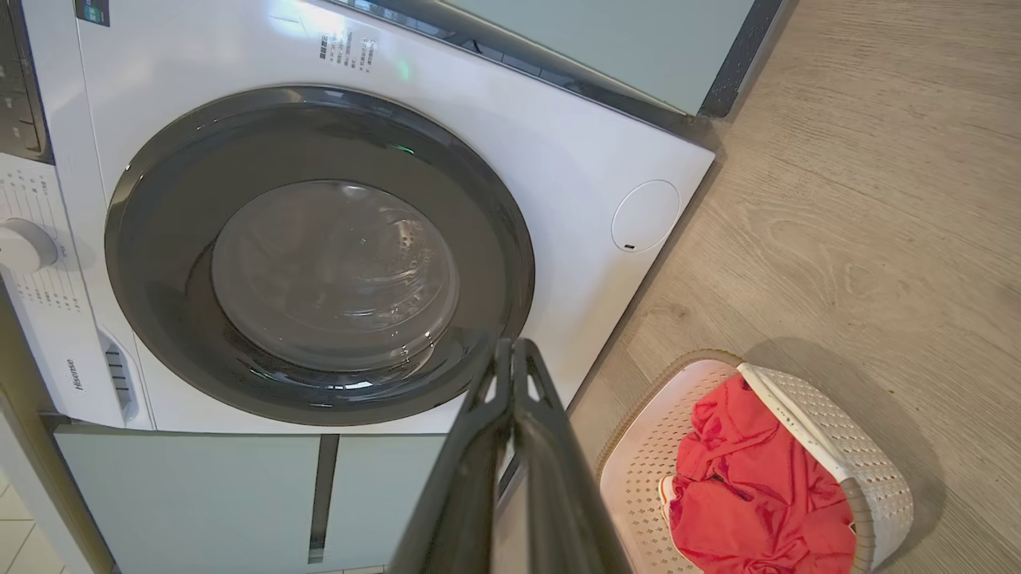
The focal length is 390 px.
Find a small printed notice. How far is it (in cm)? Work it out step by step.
Position in the image: (348, 46)
Endpoints: (320, 44), (377, 50)
Size in pixels = √((377 - 320)² + (50 - 44)²) = 57 px
True size ≈ 5.5 cm
Distance from the camera = focal length × true size / size in pixels = 390 × 5.5 / 57 = 37.6 cm
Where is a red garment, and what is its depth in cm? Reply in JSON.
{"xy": [760, 509], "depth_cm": 38.8}
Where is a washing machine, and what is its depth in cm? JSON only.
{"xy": [331, 204], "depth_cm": 46.8}
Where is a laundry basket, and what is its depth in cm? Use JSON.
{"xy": [640, 453], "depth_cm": 50.9}
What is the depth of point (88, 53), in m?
0.336
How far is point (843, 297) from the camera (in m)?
0.415
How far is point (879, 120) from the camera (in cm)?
40.6
